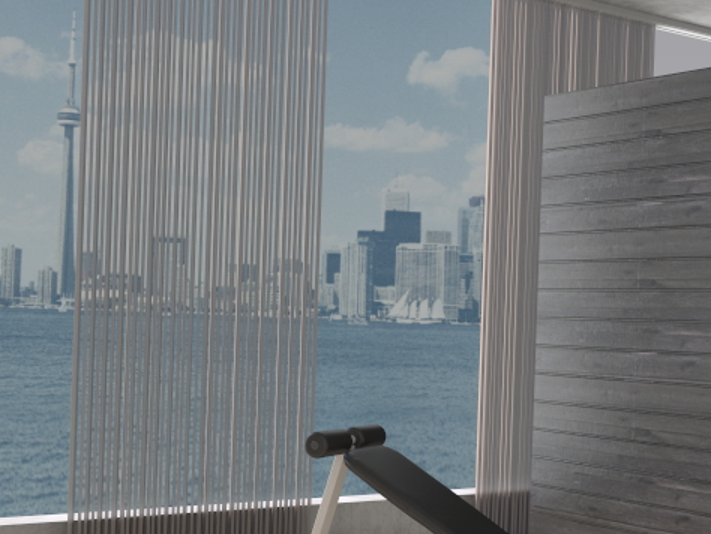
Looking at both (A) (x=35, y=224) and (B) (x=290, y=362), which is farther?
(A) (x=35, y=224)

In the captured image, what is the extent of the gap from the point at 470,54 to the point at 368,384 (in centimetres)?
918

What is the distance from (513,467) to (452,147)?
2931 cm

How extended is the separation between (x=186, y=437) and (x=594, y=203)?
6.55 feet

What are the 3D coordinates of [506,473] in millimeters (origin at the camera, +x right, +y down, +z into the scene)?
(742, 1016, 6481)

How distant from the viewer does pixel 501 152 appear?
21.3 ft

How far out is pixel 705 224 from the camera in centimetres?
517

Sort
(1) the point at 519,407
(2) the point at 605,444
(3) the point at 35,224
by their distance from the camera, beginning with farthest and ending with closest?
1. (3) the point at 35,224
2. (1) the point at 519,407
3. (2) the point at 605,444

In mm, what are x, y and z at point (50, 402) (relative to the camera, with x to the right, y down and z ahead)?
(-7759, 3491, 34723)

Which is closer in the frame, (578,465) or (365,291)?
(578,465)

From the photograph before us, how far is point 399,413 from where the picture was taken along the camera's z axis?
35142 mm

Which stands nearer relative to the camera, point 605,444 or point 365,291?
point 605,444

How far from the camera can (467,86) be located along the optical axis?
35.6 meters

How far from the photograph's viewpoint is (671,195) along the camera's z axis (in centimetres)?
534

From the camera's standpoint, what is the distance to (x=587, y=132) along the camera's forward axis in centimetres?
578

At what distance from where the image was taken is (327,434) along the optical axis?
4.13 metres

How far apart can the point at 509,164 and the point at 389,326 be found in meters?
28.8

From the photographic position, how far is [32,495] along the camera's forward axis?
3462cm

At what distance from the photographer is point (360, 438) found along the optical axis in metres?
4.32

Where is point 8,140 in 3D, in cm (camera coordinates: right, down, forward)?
(-876, -319, 3493)

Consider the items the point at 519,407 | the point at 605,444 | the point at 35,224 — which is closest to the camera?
the point at 605,444

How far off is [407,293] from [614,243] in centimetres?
2969

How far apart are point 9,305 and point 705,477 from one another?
103 ft
